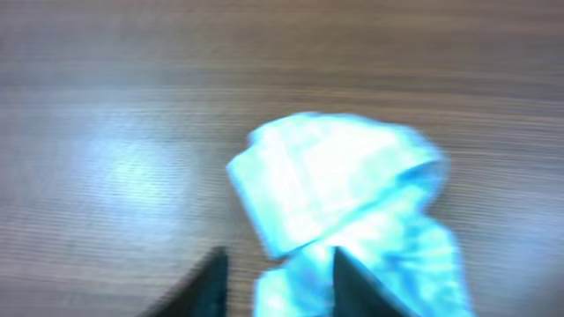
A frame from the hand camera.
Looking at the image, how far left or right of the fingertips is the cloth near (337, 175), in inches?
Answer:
1.1 inches to the right, approximately.
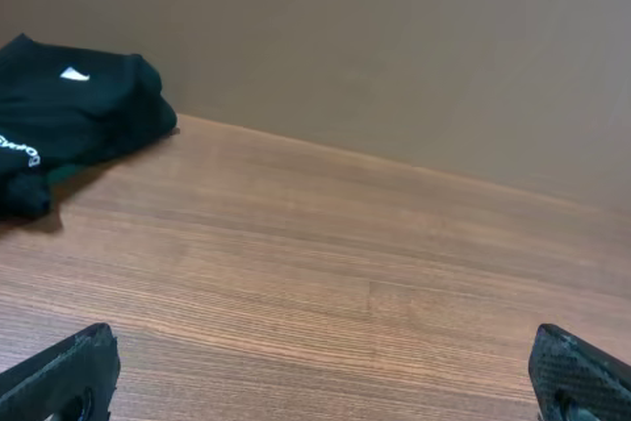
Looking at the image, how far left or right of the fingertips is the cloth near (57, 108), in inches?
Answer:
10.7 inches to the left, approximately.
